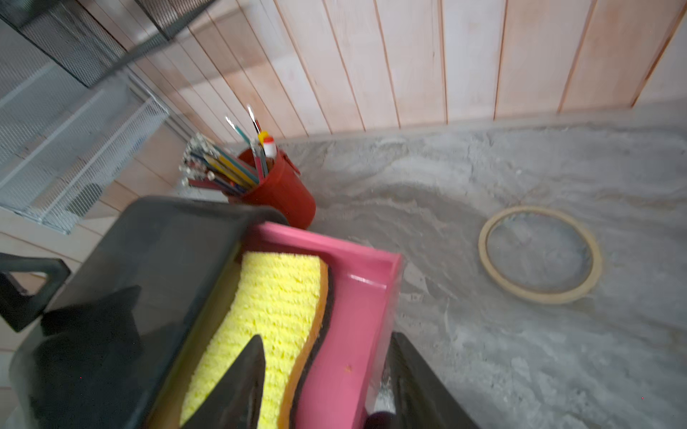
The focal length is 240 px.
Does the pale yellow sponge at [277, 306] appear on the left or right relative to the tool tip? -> Going by the photo, left.
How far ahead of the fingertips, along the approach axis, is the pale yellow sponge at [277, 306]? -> The pale yellow sponge at [277, 306]: 0.052 m.
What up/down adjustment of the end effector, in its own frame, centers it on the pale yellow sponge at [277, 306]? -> It's 0.034 m down in the gripper's frame.
